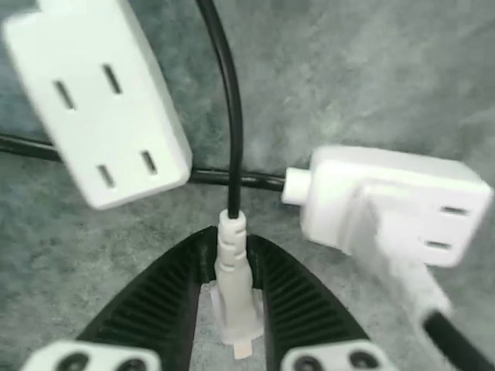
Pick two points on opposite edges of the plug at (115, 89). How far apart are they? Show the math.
True span ≈ 3.1 cm
Opposite edges: (42, 122), (159, 71)
Span in the image = √((159 − 42)² + (122 − 71)²) = 128 px
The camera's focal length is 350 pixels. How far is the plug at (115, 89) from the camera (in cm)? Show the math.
Depth = focal length × true span ÷ span in the image = 350 × 3.1 ÷ 128 = 8.5 cm
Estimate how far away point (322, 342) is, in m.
0.082
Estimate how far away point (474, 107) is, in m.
0.104
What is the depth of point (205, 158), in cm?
11.5
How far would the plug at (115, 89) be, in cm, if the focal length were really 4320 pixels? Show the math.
Depth = focal length × true span ÷ span in the image = 4320 × 3.1 ÷ 128 = 104.6 cm
